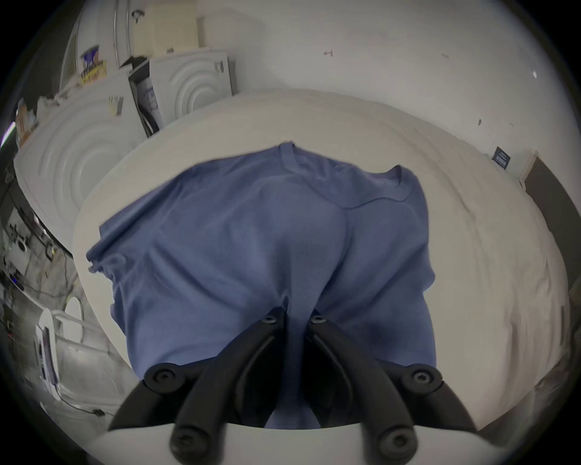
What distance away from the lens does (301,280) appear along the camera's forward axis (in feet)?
0.412

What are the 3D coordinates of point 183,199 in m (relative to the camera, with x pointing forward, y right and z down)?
(0.195, -0.140, -0.044)

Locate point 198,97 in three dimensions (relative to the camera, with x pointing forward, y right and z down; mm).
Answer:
(633, -482, -708)

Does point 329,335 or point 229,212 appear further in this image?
point 229,212

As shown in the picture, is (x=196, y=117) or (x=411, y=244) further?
(x=196, y=117)

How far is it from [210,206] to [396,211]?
211 mm

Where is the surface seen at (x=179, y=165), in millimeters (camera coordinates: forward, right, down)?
(250, -197, -119)

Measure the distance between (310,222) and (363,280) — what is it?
0.227ft

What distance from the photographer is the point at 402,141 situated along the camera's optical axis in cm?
30.3

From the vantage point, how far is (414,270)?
13.1 cm

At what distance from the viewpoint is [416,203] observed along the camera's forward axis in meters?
0.182

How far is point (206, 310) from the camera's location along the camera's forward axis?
0.119m

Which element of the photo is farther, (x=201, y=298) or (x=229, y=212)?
(x=229, y=212)

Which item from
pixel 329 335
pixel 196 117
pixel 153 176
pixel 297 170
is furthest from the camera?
pixel 196 117

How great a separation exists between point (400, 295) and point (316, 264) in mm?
77

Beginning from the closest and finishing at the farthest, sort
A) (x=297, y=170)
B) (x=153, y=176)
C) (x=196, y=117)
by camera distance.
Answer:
(x=297, y=170) → (x=153, y=176) → (x=196, y=117)

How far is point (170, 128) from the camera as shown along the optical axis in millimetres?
407

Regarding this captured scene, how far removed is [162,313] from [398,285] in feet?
0.683

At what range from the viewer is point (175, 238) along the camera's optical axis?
6.09 inches

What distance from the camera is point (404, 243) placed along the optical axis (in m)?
0.147

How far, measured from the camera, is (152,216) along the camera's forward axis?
0.182 m

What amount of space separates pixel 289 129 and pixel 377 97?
84.0 centimetres

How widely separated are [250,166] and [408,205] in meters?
0.211
